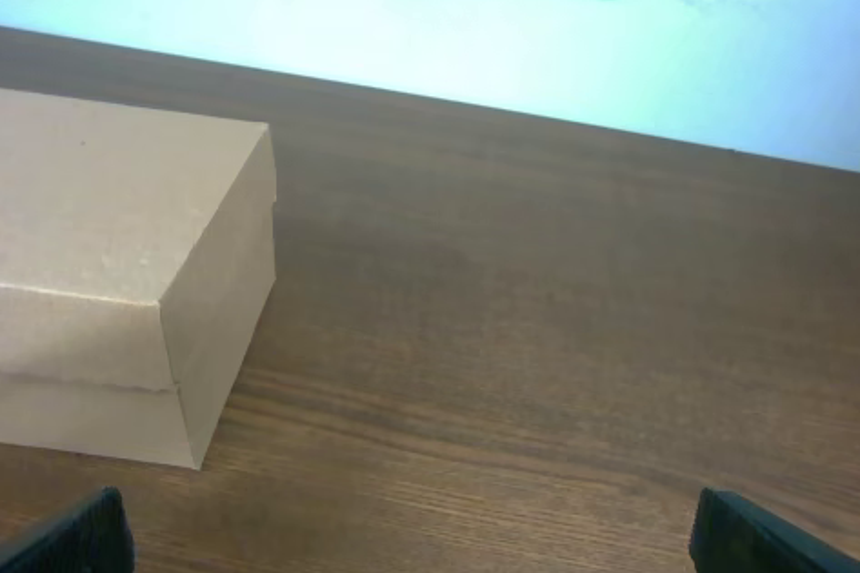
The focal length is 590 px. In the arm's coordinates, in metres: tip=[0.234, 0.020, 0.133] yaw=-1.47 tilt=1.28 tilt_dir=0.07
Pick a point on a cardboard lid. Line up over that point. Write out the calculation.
Cardboard lid: at (31, 202)
Where the gripper would land: below the image
Gap right in the image ~ -0.142 m
Gap up in the image ~ 0.142 m
Image right, in the arm's axes = (cos(yaw), sin(yaw)) = (cos(-1.47), sin(-1.47)) = (0.101, -0.995)
Image up, in the arm's axes = (-sin(yaw), cos(yaw)) = (0.995, 0.101)
Move = gap right * image right + gap up * image up = -0.142 * (0.101, -0.995) + 0.142 * (0.995, 0.101) = (0.127, 0.156) m
New position = tip + move = (0.234, 0.020) + (0.127, 0.156) = (0.361, 0.176) m
Length of the move = sqrt(0.127**2 + 0.156**2) = 0.201 m
Already lined up (within 0.02 m)? 0.201 >= 0.02, so no
